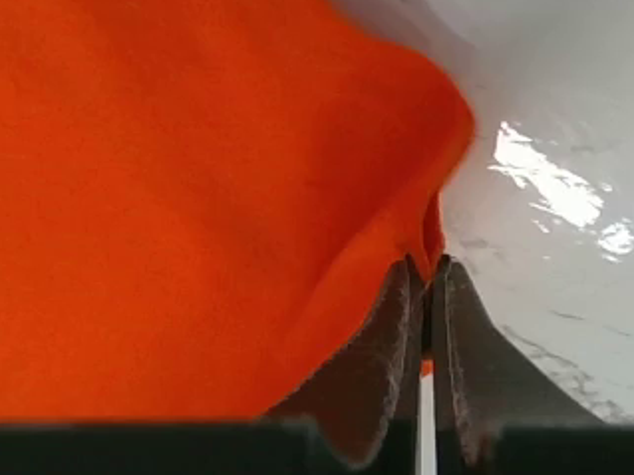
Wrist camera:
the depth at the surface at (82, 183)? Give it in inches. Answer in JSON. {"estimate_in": 8.1}
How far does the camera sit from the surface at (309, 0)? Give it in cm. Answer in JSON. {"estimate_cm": 16.5}
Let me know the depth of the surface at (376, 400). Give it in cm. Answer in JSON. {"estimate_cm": 8.5}
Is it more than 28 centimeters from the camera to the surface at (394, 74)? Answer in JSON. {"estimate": false}
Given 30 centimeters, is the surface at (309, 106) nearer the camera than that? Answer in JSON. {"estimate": true}
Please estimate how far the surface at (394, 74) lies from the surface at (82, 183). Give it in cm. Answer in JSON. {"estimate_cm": 8.7}
